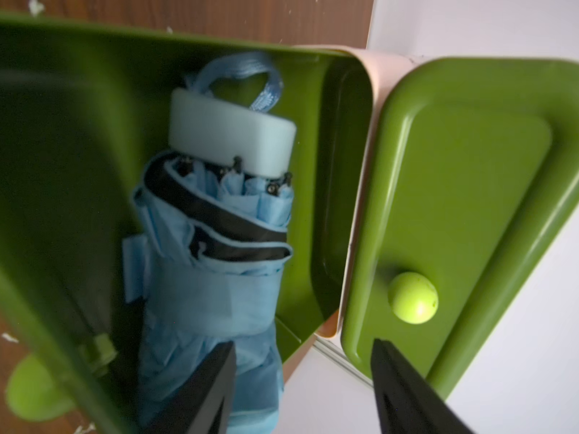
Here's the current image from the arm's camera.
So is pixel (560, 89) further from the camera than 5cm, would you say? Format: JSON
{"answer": true}

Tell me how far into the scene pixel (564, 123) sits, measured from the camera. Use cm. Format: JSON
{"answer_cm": 7.6}

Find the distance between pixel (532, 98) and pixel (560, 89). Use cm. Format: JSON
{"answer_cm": 0.6}

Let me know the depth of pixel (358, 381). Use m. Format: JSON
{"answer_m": 0.678}

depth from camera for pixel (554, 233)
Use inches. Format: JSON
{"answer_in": 3.5}

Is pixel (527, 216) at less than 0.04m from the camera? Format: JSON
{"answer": false}

